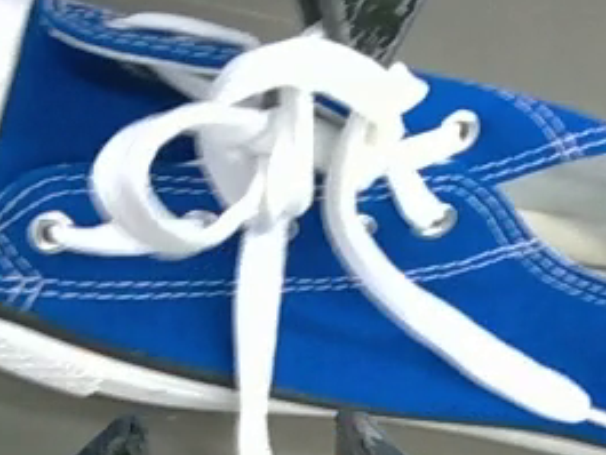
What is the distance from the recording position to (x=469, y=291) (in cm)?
21.7

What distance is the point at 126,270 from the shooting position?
0.663ft

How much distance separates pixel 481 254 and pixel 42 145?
0.10 m

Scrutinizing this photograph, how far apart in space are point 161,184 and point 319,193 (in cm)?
3.5

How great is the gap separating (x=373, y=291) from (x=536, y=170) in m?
0.04

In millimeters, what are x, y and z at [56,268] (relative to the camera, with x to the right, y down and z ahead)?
(-55, 9, 197)

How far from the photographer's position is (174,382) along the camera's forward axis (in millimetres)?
205

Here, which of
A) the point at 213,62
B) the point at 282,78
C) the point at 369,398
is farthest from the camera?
the point at 369,398

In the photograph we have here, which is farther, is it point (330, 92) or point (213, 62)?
point (213, 62)

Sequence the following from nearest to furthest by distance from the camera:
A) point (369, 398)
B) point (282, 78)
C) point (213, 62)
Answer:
point (282, 78), point (213, 62), point (369, 398)

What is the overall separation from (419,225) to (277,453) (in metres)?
0.07

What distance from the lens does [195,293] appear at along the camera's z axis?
0.21 m

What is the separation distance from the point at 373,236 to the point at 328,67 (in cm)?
5.3

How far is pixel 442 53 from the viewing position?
0.28 m

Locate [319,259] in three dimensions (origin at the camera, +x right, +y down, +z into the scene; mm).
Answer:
(3, 8, 208)

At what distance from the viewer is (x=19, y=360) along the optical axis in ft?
0.66

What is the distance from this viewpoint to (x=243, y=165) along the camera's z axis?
175 millimetres

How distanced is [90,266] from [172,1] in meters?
0.10

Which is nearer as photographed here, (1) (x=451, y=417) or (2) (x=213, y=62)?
(2) (x=213, y=62)

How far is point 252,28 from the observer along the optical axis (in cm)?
26.9

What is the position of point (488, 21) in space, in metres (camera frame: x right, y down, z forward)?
(0.057, -0.063, 0.291)

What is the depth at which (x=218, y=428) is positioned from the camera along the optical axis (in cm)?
22.7
